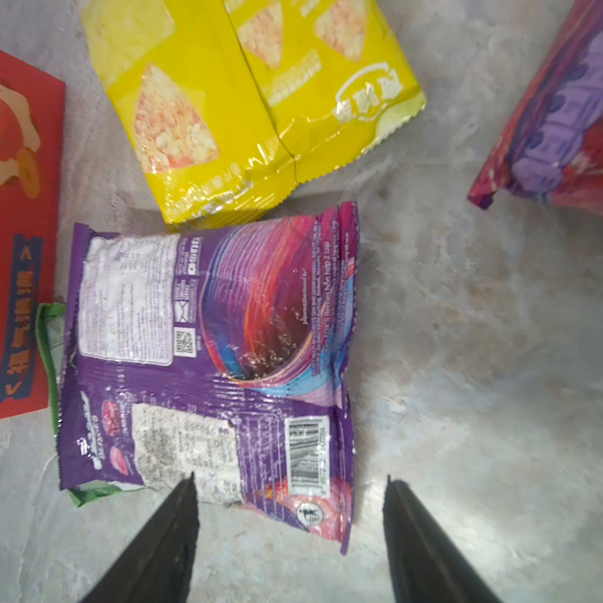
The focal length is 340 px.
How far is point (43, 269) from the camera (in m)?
0.22
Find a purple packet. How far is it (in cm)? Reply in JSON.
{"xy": [210, 320], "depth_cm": 14.3}
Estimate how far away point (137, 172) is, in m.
0.20
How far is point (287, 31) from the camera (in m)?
0.13
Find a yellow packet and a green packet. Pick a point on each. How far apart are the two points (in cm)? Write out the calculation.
Yellow packet: at (332, 72), depth ≈ 12.8 cm
Green packet: at (51, 311), depth ≈ 22.5 cm
Difference across the image ≈ 19.3 cm
Depth difference = 22.5 - 12.8 = 9.7 cm
Straight-line distance = √(difference across the image² + depth difference²) = √(19.3² + 9.7²) = 21.6 cm
